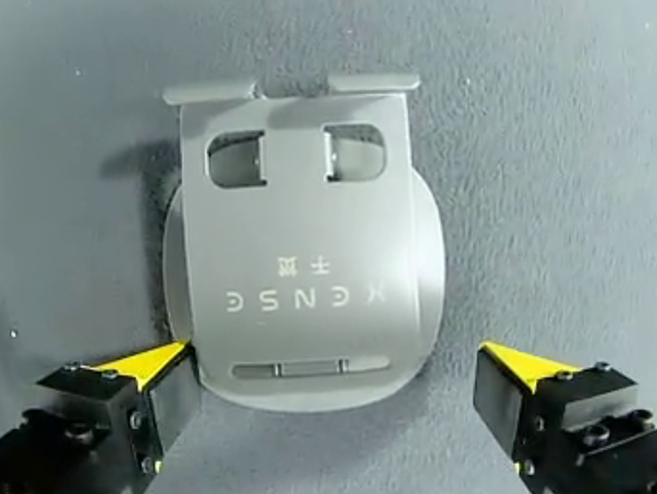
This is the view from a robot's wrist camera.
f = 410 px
Prompt: Which is farther away in this picture, the spot at (422,381) or the spot at (368,286)?
Response: The spot at (422,381)

Prompt: What is the direct line distance between the spot at (447,14) and the spot at (422,381)?
Response: 12.0 cm

Prompt: Looking at this photo, what's the depth of the spot at (351,16)?
Response: 11.1 cm

Prompt: Work out how far the spot at (56,73) is from the camera's viewpoint.
Response: 10.7 cm

Prompt: How much distance separates the camera from the spot at (447,14)?
Response: 11.2 cm

Prompt: What is the distance between the camera and the spot at (606,171)?
Response: 12.0 cm

